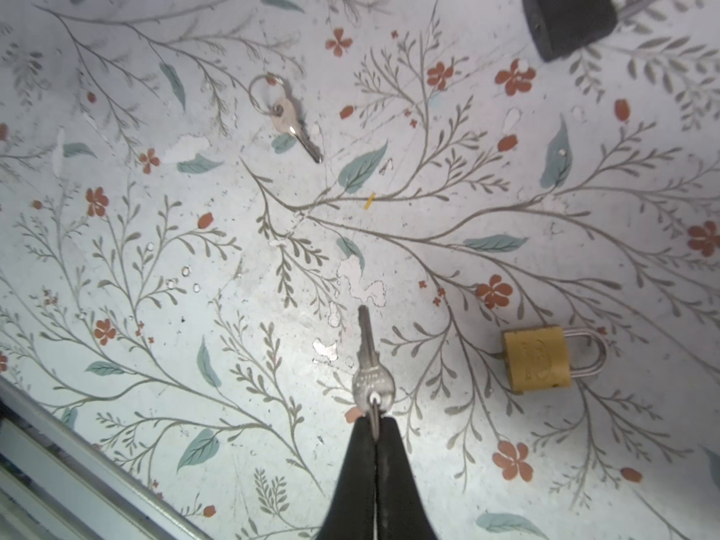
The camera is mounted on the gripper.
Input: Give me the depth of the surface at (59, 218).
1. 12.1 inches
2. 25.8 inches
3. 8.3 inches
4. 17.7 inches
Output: 3
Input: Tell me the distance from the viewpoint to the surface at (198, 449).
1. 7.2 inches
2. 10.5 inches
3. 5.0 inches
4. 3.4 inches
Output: 1
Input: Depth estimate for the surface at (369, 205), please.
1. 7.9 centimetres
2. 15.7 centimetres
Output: 2
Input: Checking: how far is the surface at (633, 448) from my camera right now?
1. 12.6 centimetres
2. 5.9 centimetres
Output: 1
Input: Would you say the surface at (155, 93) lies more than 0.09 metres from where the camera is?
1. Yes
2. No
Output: 1
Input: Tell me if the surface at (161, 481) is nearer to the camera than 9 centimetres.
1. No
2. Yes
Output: 1
